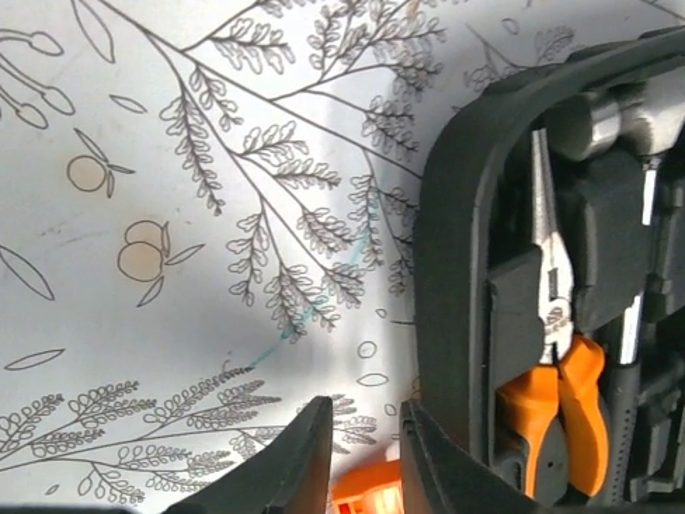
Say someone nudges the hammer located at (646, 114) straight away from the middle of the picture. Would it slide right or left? right
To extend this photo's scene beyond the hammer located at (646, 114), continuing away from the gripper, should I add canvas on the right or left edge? right
